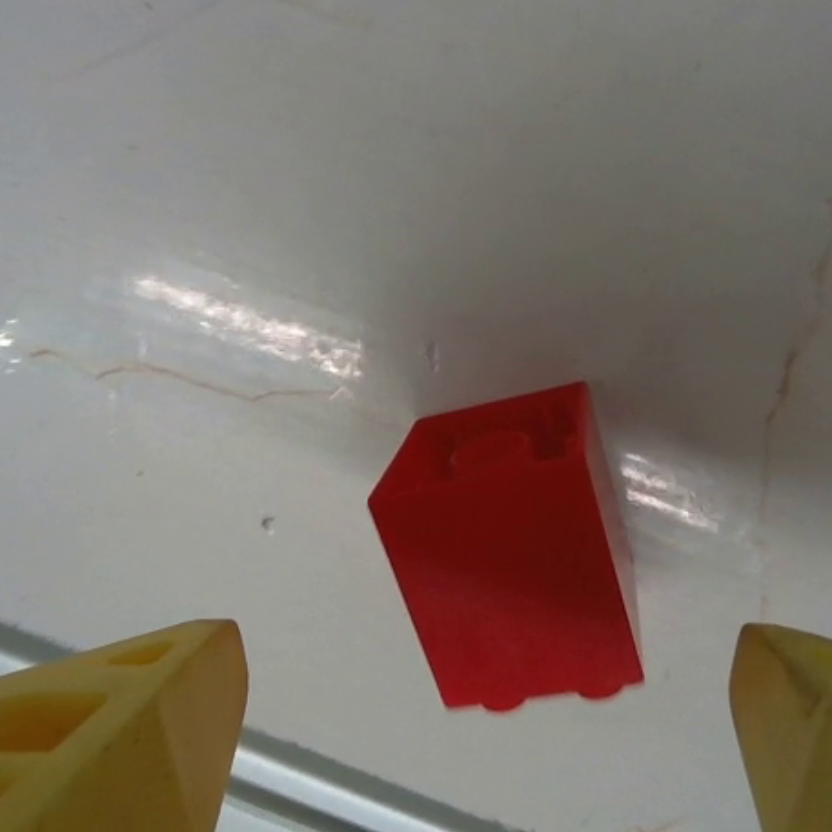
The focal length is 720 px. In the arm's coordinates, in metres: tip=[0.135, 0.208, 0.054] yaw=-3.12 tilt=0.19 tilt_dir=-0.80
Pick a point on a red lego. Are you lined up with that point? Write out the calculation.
Red lego: pixel (494, 503)
Going straight down, the gripper lands at: (499, 612)
Offset right in the image ≈ -0.001 m
Offset up in the image ≈ 0.017 m
Image right, in the arm's axes = (cos(yaw), sin(yaw)) = (cos(-3.12), sin(-3.12)) = (-1.000, -0.022)
Image up, in the arm's axes = (-sin(yaw), cos(yaw)) = (0.022, -1.000)
Move = offset right × image right + offset up × image up = -0.001 × (-1.000, -0.022) + 0.017 × (0.022, -1.000) = (0.001, -0.017) m
New position = tip + move = (0.135, 0.208) + (0.001, -0.017) = (0.136, 0.191) m
Distance to move = √(0.001² + (-0.017)²) = 0.017 m
Lined up (within 0.02 m)? 0.017 < 0.02, so yes
